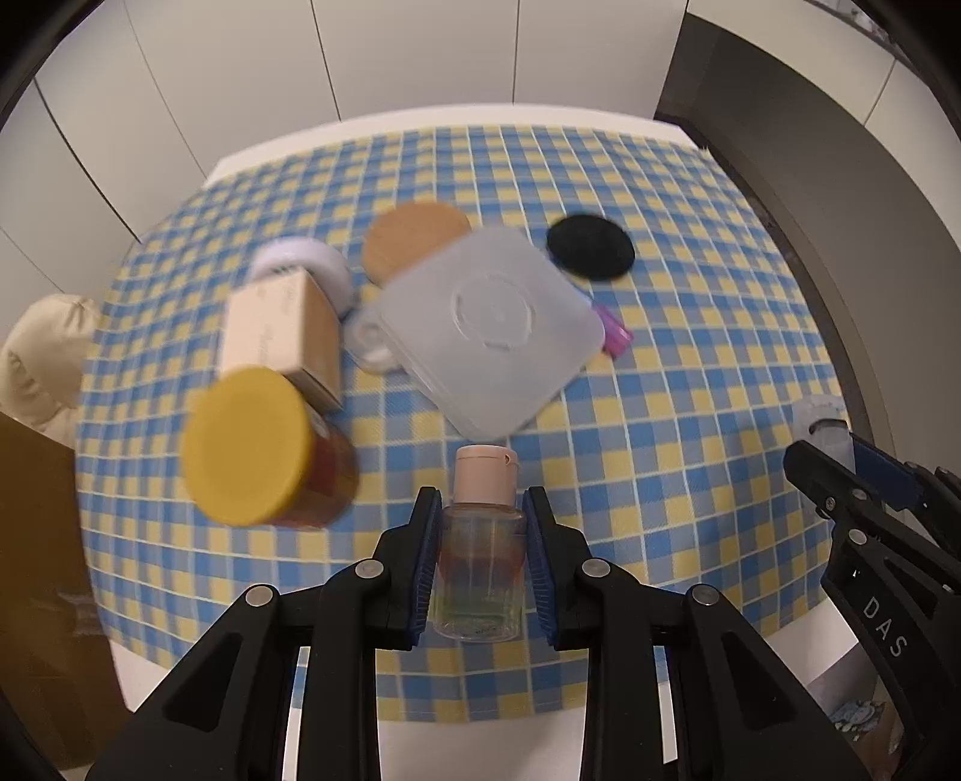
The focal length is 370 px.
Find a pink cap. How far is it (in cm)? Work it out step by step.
Position in the image: (485, 470)
Opposite edges: (454, 472), (517, 477)
Size in the image = sqrt((517 - 454)^2 + (477 - 472)^2) = 63 px
Real size: about 2.1 cm
Distance = focal length * real size / size in the image = 370 * 2.1 / 63 = 12.3 cm
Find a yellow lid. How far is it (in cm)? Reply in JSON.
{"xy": [245, 449], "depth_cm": 10.5}
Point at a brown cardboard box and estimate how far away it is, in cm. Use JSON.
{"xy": [281, 324], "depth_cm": 13.2}
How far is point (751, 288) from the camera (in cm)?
20.6
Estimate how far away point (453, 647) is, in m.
0.14
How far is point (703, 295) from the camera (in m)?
0.20
